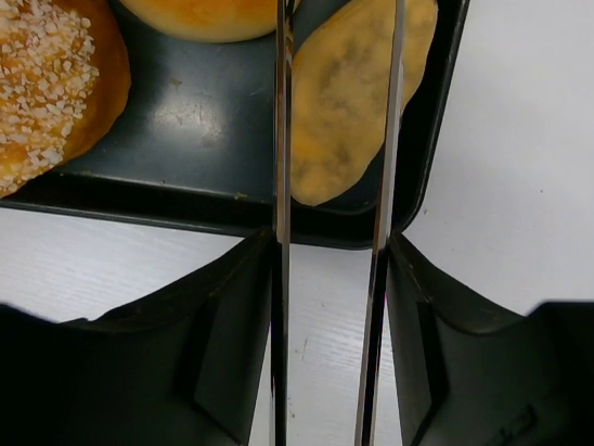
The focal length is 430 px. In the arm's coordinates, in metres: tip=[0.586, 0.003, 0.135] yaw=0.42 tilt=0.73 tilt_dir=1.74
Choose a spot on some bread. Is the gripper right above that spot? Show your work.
Bread: at (63, 54)
Spot straight below the gripper: (303, 194)
Offset right in the image ≈ -0.091 m
Offset up in the image ≈ 0.064 m
Image right, in the arm's axes = (cos(yaw), sin(yaw)) = (cos(0.42), sin(0.42)) = (0.913, 0.408)
Image up, in the arm's axes = (-sin(yaw), cos(yaw)) = (-0.408, 0.913)
Move = offset right × image right + offset up × image up = -0.091 × (0.913, 0.408) + 0.064 × (-0.408, 0.913) = (-0.109, 0.021) m
Goal = tip + move = (0.586, 0.003) + (-0.109, 0.021) = (0.477, 0.024) m
Length of the move = √((-0.109)² + 0.021²) = 0.111 m
Lined up (within 0.02 m)? 0.111 ≥ 0.02, so no
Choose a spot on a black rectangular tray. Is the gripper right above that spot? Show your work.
Black rectangular tray: at (184, 161)
Spot straight below the gripper: (303, 194)
Offset right in the image ≈ -0.064 m
Offset up in the image ≈ 0.016 m
Image right, in the arm's axes = (cos(yaw), sin(yaw)) = (cos(0.42), sin(0.42)) = (0.913, 0.408)
Image up, in the arm's axes = (-sin(yaw), cos(yaw)) = (-0.408, 0.913)
Move = offset right × image right + offset up × image up = -0.064 × (0.913, 0.408) + 0.016 × (-0.408, 0.913) = (-0.065, -0.012) m
Goal = tip + move = (0.586, 0.003) + (-0.065, -0.012) = (0.521, -0.009) m
Length of the move = √((-0.065)² + (-0.012)²) = 0.066 m
Lined up (within 0.02 m)? 0.066 ≥ 0.02, so no
